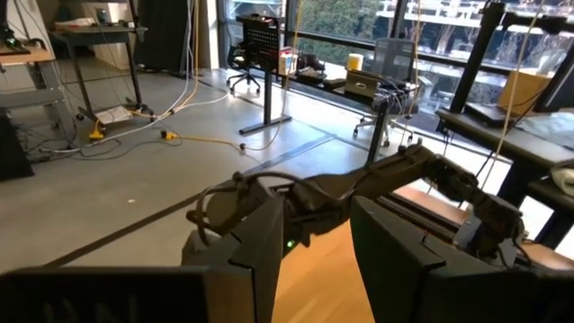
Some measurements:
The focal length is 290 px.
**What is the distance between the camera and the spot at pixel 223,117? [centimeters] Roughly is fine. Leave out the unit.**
353

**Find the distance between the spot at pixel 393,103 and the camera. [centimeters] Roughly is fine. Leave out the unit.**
220

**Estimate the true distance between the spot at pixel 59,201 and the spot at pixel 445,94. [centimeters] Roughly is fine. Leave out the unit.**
374

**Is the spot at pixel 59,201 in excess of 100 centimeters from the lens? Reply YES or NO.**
YES

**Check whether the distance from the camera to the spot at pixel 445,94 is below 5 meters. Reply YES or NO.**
YES

